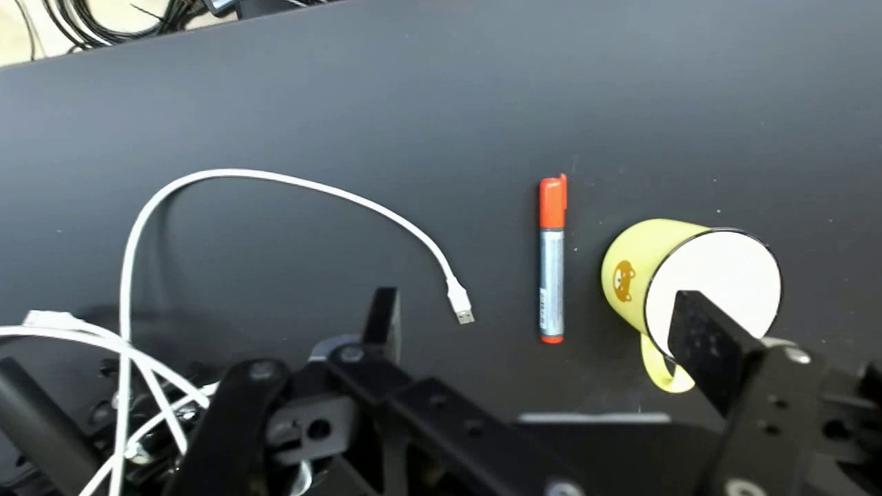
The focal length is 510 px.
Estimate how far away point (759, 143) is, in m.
0.399
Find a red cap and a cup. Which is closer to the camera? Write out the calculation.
Red cap: pixel (552, 187), depth ~ 37.4 cm
Cup: pixel (669, 255), depth ~ 31.6 cm
Compare the depths: 31.6 < 37.4
Answer: cup
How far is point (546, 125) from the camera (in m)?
0.378
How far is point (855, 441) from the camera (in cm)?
11.3
